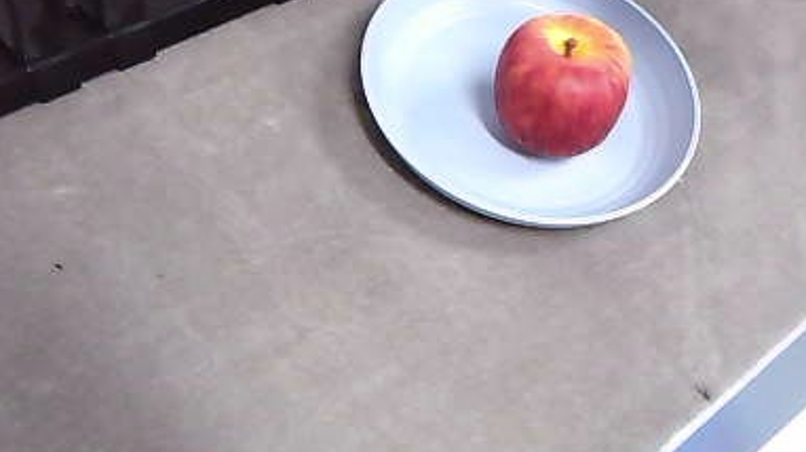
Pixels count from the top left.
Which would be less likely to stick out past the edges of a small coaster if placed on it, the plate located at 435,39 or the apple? the apple
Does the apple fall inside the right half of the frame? yes
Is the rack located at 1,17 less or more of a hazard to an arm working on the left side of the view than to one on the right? more
